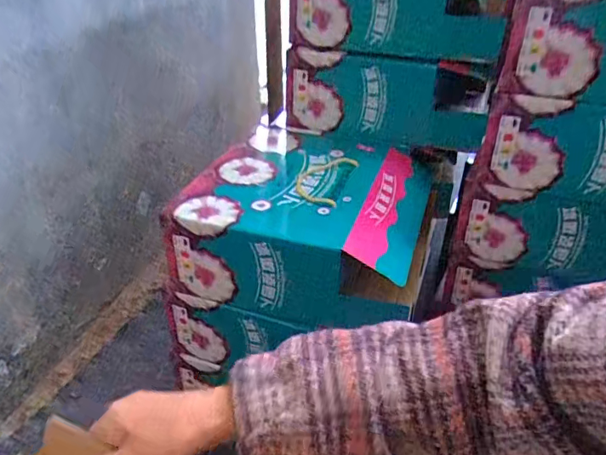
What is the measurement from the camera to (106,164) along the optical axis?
1.036 metres

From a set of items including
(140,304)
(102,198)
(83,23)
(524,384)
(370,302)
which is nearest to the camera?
(524,384)

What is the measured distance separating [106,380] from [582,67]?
971 mm

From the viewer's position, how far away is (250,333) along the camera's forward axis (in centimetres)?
75.2

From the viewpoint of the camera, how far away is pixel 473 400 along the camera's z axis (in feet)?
1.111

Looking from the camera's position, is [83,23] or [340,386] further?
[83,23]

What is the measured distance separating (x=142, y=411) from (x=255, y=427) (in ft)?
0.295

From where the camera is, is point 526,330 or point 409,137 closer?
point 526,330

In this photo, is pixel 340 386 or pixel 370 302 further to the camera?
pixel 370 302

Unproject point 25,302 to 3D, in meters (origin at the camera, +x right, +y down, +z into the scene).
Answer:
(-0.497, 0.133, 0.890)

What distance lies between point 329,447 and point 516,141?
1.799ft

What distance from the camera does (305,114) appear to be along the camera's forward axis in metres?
0.937

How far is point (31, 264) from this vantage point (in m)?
0.884

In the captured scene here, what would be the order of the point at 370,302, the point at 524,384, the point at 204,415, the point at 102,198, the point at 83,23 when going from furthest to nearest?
the point at 102,198
the point at 83,23
the point at 370,302
the point at 204,415
the point at 524,384

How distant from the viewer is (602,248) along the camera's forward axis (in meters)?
0.765

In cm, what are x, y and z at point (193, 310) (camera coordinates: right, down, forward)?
(-17.1, 13.0, 77.8)

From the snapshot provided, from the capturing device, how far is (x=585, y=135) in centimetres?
66.4

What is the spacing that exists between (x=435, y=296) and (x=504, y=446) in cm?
66.2

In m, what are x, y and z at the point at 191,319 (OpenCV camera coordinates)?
(-0.177, 0.146, 0.792)

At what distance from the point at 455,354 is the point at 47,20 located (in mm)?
808

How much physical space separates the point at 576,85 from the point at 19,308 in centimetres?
95.1

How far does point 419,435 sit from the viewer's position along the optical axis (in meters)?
0.339

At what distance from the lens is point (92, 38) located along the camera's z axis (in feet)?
2.982
